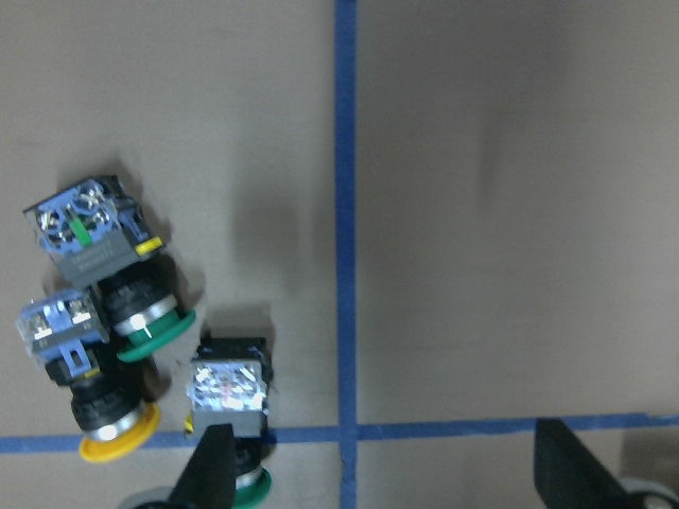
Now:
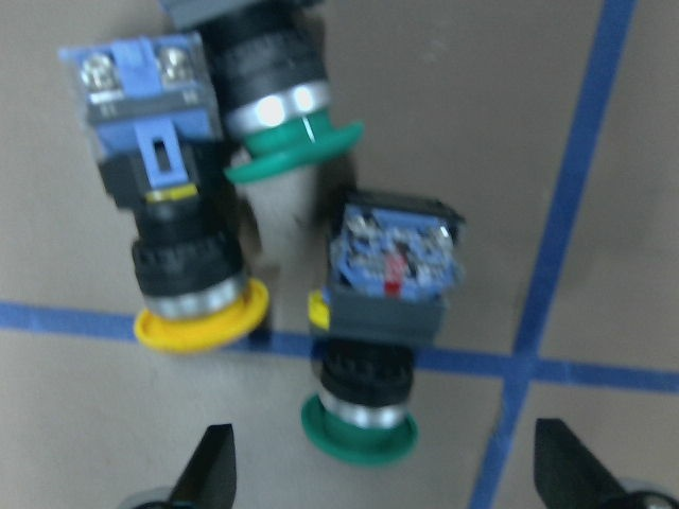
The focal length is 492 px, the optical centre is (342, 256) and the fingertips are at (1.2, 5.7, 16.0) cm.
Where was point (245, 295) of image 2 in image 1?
[147, 415]
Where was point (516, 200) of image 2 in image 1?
[313, 331]
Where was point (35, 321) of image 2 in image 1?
[25, 446]
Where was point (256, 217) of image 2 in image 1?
[155, 364]
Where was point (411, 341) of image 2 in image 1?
[246, 434]
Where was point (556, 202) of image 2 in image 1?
[340, 328]
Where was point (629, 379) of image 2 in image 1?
[425, 430]
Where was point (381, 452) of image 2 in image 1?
[250, 501]
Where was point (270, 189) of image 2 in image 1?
[158, 351]
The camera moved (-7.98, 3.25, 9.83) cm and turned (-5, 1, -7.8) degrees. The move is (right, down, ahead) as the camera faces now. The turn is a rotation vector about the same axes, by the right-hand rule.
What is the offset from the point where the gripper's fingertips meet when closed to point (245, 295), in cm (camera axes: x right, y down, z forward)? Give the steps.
Same point in image 1: (147, 415)
Lens distortion: small
With the camera's turn undone = (147, 415) rotated by (5, -1, 7.8) degrees = (125, 342)
Parallax in x = 125 - 245 = -120 px
Pixels from centre = 125 - 342 = -217 px
Depth = (focal length * move right - pixels from centre * move ahead) / parallax = (492 * (-7.98) - (-217) * 9.83) / (-120) = (-3926.16 - (-2133.11)) / (-120) = -1793.05 / (-120) = 14.9 cm
Right of the camera = (x - centre x) * depth / focal length = (245 - 342) * 14.9 / 492 = -2.9 cm
Down from the camera = (y - centre y) * depth / focal length = (295 - 256) * 14.9 / 492 = 1.2 cm
From the fingertips = (right, down, depth) - fingertips = (-2.9, 1.2, 14.9) - (1.2, 5.7, 16.0) = (-4.1, -4.5, -1.1) cm
Between the fingers? no
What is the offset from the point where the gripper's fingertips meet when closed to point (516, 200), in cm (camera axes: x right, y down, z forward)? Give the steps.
Same point in image 1: (313, 331)
Lens distortion: small
With the camera's turn undone = (313, 331) rotated by (5, -1, 7.8) degrees = (298, 283)
Parallax in x = 298 - 516 = -218 px
Pixels from centre = 298 - 342 = -44 px
Depth = (focal length * move right - pixels from centre * move ahead) / parallax = (492 * (-7.98) - (-44) * 9.83) / (-218) = (-3926.16 - (-432.52)) / (-218) = -3493.64 / (-218) = 16.0 cm
Right of the camera = (x - centre x) * depth / focal length = (516 - 342) * 16.0 / 492 = 5.7 cm
Down from the camera = (y - centre y) * depth / focal length = (200 - 256) * 16.0 / 492 = -1.8 cm
From the fingertips = (right, down, depth) - fingertips = (5.7, -1.8, 16.0) - (1.2, 5.7, 16.0) = (4.5, -7.5, 0.0) cm
Between the fingers? no
